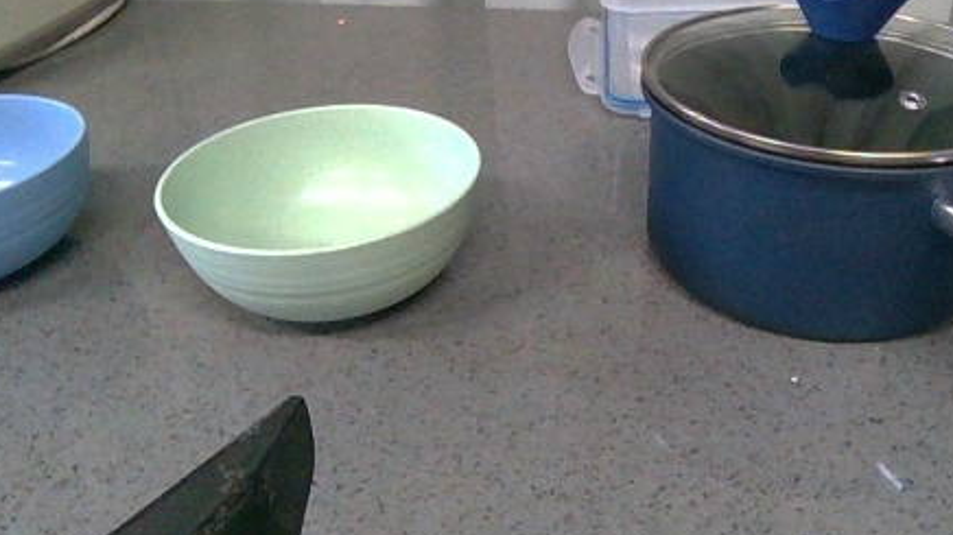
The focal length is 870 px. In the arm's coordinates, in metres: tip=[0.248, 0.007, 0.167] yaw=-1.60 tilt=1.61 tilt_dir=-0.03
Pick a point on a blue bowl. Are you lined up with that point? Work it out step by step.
Blue bowl: pixel (9, 204)
Where the gripper would land if it went straight down: below the image
Error right in the image: about -0.250 m
Error up in the image: about 0.246 m
Image right, in the arm's axes = (cos(yaw), sin(yaw)) = (cos(-1.60), sin(-1.60)) = (-0.029, -1.000)
Image up, in the arm's axes = (-sin(yaw), cos(yaw)) = (1.000, -0.029)
Move = error right * image right + error up * image up = -0.250 * (-0.029, -1.000) + 0.246 * (1.000, -0.029) = (0.253, 0.243) m
New position = tip + move = (0.248, 0.007) + (0.253, 0.243) = (0.501, 0.250) m
Distance to move = sqrt(0.253^2 + 0.243^2) = 0.351 m
Lined up (within 0.02 m)? 0.351 >= 0.02, so no
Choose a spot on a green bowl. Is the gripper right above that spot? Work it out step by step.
Green bowl: pixel (315, 215)
Where the gripper would land if it went straight down: below the image
Error right in the image: about -0.142 m
Error up in the image: about 0.299 m
Image right, in the arm's axes = (cos(yaw), sin(yaw)) = (cos(-1.60), sin(-1.60)) = (-0.029, -1.000)
Image up, in the arm's axes = (-sin(yaw), cos(yaw)) = (1.000, -0.029)
Move = error right * image right + error up * image up = -0.142 * (-0.029, -1.000) + 0.299 * (1.000, -0.029) = (0.303, 0.133) m
New position = tip + move = (0.248, 0.007) + (0.303, 0.133) = (0.551, 0.140) m
Distance to move = sqrt(0.303^2 + 0.133^2) = 0.331 m
Lined up (within 0.02 m)? 0.331 >= 0.02, so no
